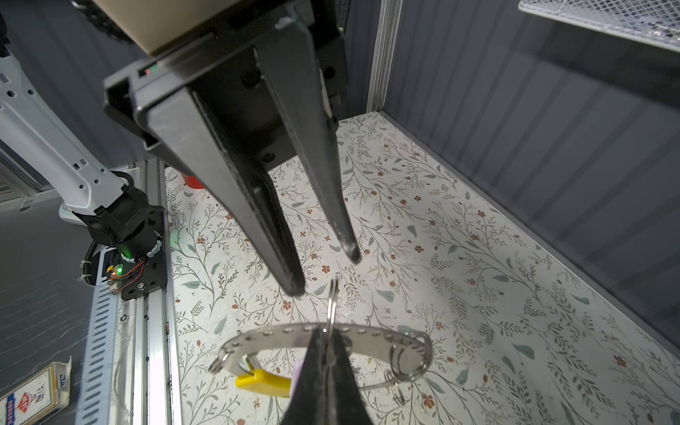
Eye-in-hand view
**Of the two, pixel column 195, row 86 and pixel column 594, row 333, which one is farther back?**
pixel column 594, row 333

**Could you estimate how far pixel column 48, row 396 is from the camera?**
320 mm

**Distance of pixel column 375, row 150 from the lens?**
721 mm

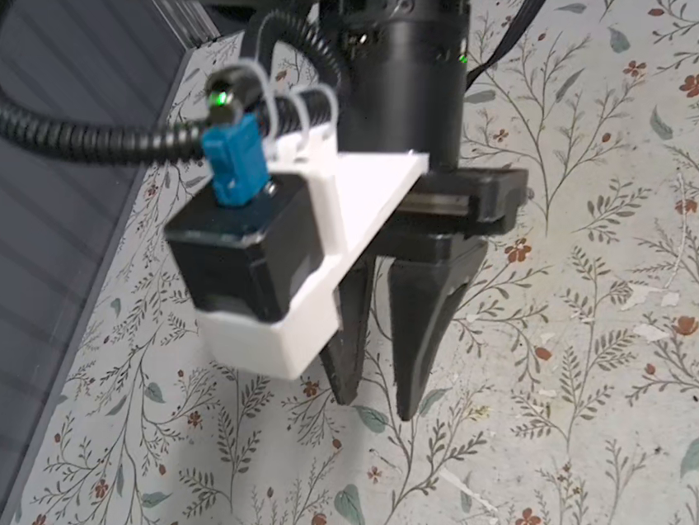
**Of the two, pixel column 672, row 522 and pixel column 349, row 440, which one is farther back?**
pixel column 349, row 440

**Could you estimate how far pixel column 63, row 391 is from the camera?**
551 mm

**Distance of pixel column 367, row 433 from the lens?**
388 mm

